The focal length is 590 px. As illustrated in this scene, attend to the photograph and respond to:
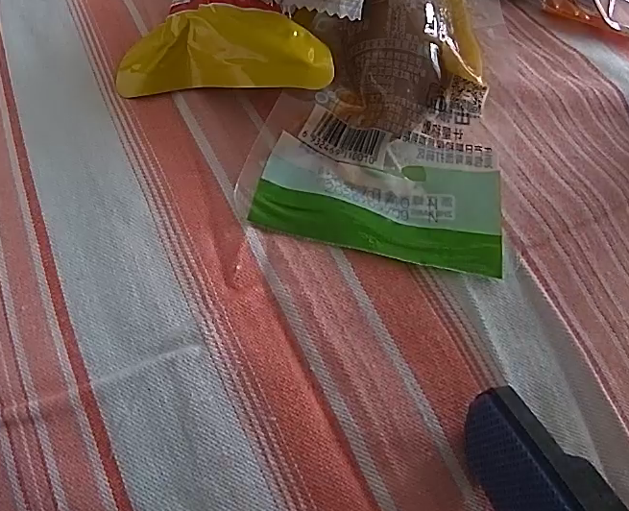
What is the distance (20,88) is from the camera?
157mm

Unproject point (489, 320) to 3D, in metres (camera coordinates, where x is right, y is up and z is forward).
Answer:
(0.042, -0.015, 0.136)

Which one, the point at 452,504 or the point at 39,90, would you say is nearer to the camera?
the point at 452,504

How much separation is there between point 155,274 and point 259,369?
33 millimetres

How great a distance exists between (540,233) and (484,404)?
0.06 m

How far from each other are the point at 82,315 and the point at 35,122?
0.06 m

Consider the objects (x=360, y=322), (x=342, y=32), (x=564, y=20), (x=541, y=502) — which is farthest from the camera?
(x=564, y=20)

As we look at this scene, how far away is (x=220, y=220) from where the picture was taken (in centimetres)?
14.1

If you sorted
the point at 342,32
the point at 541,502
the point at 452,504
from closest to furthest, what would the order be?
the point at 541,502 → the point at 452,504 → the point at 342,32

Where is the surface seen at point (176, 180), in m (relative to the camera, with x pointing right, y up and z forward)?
(-0.035, 0.019, 0.146)

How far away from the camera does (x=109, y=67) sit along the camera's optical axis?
0.547 feet

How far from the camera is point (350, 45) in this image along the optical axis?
0.509ft

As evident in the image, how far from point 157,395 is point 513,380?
3.08 inches

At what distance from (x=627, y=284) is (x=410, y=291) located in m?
0.07

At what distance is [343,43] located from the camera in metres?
0.16

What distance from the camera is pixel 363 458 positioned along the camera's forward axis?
11.5 cm

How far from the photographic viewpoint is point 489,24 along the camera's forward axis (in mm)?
206

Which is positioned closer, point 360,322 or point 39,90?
point 360,322

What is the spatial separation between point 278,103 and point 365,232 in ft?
0.16

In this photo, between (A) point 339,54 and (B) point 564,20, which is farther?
(B) point 564,20

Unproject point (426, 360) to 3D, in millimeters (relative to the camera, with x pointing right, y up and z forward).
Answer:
(25, -23, 129)

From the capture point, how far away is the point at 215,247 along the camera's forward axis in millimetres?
137

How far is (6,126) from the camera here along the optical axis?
5.84 inches
